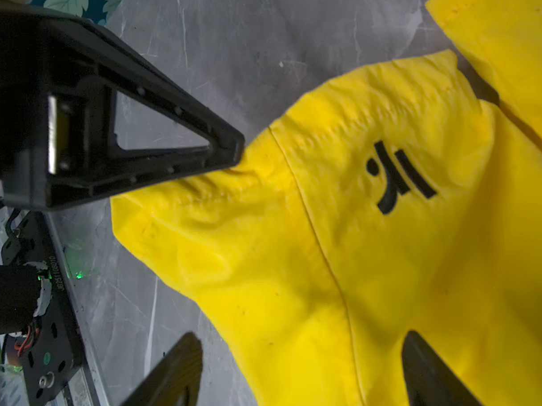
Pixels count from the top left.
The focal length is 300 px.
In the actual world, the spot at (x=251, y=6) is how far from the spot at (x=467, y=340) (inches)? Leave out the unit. 12
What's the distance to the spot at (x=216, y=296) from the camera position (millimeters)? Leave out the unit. 156
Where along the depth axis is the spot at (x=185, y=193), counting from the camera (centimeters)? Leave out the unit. 15
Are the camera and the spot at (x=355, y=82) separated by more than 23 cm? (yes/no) No.
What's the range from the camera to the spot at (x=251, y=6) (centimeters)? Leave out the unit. 30
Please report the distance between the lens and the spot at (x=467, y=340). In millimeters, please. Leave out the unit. 142
